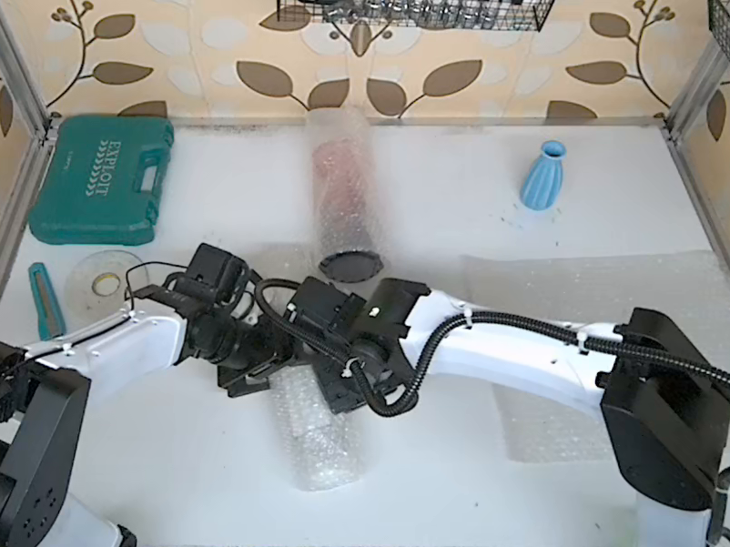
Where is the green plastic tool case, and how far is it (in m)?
(102, 181), 1.080 m
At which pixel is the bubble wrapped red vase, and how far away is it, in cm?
(342, 149), 105.9 cm
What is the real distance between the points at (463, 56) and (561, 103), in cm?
22.2
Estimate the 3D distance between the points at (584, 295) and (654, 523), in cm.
45.9
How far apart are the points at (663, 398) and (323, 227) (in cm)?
54.8
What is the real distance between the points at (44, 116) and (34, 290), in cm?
38.6
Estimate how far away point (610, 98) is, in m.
1.23
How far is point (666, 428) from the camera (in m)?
0.47
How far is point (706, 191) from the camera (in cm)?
118.7
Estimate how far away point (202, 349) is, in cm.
70.5
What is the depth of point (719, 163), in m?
1.17
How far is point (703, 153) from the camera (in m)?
1.24
